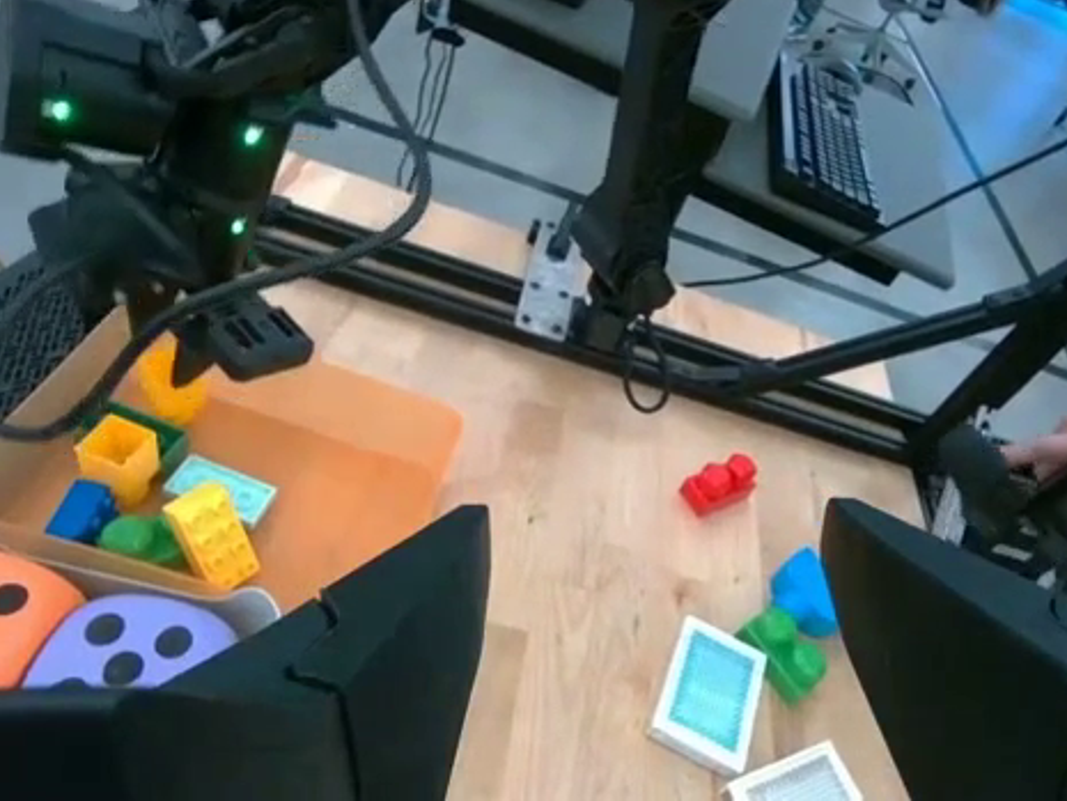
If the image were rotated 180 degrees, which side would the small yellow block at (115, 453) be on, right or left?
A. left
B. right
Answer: B
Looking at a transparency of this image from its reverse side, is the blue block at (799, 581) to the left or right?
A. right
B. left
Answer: B
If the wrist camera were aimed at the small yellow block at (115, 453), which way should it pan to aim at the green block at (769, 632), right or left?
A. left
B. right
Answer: B
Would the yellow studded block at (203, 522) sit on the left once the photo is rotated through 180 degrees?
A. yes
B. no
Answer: B
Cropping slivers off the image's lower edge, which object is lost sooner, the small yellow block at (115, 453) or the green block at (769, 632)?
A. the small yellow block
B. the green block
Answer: B
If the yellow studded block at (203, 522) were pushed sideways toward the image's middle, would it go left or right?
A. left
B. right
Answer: B
